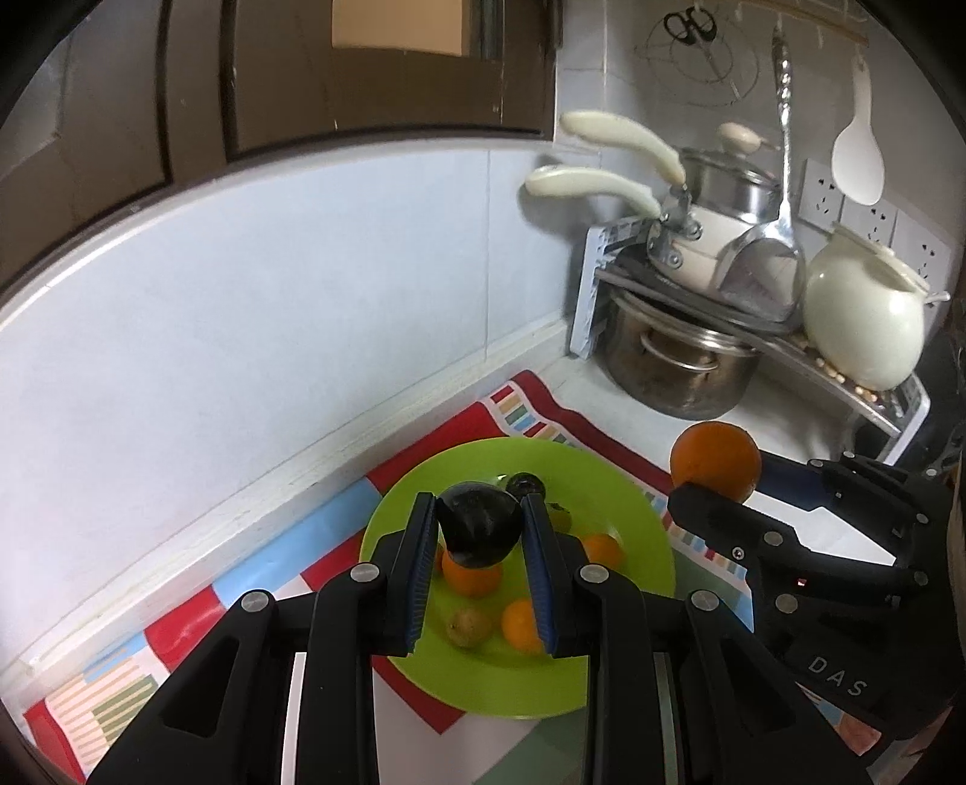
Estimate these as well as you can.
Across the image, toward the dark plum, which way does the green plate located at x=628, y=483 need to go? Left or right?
Left.
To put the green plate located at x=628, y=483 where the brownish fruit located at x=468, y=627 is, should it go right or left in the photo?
Left.
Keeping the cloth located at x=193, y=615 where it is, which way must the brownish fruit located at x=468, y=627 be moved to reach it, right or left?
Left.
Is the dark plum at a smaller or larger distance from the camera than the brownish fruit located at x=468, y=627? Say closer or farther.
Closer.
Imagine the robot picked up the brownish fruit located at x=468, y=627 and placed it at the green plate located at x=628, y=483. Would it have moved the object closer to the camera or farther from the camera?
Farther.
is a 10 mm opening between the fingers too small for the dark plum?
Yes.
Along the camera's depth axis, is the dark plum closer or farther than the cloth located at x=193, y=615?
Closer.
